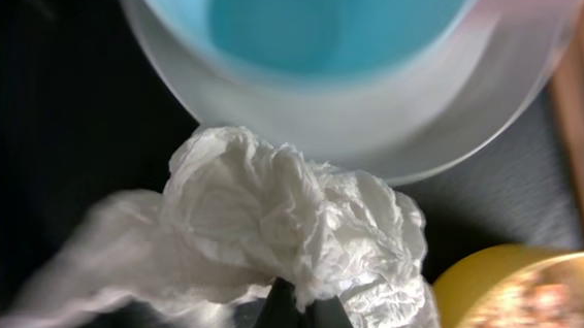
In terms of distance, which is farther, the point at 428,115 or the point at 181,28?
the point at 428,115

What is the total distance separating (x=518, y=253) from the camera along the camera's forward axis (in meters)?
0.139

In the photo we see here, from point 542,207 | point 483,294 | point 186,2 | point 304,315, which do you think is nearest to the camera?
point 304,315

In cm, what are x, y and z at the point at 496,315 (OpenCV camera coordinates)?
(9.2, 6.8, 14.6)

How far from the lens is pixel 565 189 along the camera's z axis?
0.164 meters

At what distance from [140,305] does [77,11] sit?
0.127 meters

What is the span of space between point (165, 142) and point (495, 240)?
0.541 feet

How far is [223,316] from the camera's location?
152mm

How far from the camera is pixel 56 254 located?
0.145 meters

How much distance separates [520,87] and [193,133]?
0.474 feet

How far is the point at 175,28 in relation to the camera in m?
0.124

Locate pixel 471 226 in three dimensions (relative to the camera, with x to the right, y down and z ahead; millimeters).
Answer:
(89, 31, 161)

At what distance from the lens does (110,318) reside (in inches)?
5.86

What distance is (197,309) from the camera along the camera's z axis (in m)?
0.149

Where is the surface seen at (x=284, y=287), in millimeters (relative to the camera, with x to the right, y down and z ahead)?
(-2, 29, 78)

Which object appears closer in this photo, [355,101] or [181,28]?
[181,28]

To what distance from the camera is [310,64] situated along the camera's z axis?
0.146 m

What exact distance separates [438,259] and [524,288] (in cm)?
3.8

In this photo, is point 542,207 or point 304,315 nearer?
point 304,315

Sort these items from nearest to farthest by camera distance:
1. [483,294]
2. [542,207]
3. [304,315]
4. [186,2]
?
[304,315] < [483,294] < [186,2] < [542,207]

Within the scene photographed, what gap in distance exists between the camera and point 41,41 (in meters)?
0.139

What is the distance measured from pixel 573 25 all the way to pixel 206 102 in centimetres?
17.7

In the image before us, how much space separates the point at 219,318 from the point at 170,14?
5.08 inches
